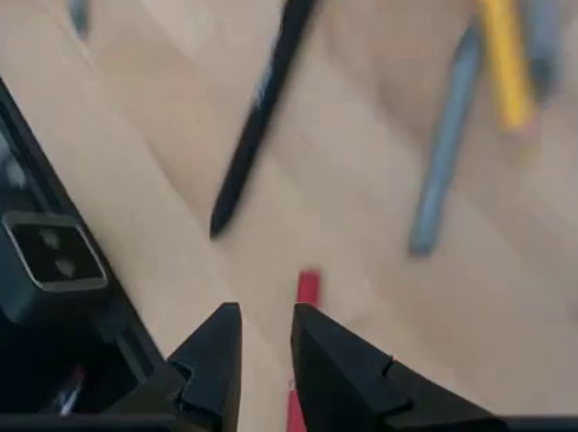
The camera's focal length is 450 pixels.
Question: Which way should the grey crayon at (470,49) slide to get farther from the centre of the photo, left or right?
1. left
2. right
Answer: 2. right

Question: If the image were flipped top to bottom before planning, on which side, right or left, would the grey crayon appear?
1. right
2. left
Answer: 1. right

